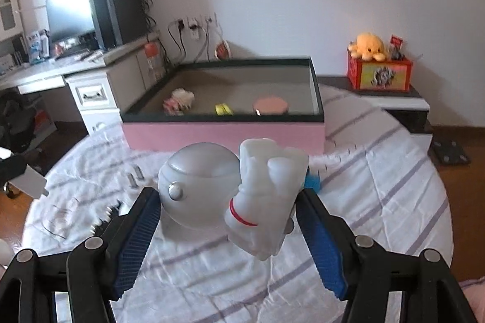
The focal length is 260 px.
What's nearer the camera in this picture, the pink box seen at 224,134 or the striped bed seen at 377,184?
striped bed

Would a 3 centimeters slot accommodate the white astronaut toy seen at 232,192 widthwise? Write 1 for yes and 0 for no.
0

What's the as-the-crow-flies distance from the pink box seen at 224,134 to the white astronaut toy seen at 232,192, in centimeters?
21.5

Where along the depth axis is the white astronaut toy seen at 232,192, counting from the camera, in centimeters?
10.6

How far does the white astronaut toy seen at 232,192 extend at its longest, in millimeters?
60

